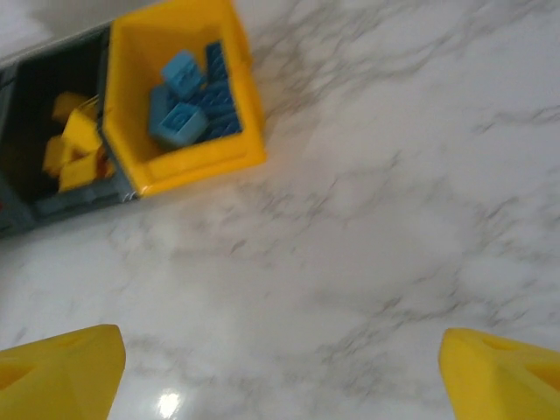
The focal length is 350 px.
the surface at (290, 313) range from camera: 10.3 inches
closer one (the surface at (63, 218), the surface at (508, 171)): The surface at (508, 171)
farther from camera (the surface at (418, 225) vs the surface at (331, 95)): The surface at (331, 95)
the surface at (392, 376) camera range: 9.0 inches
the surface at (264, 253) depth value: 11.3 inches
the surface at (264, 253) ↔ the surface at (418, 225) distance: 4.9 inches
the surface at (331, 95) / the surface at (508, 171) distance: 6.6 inches
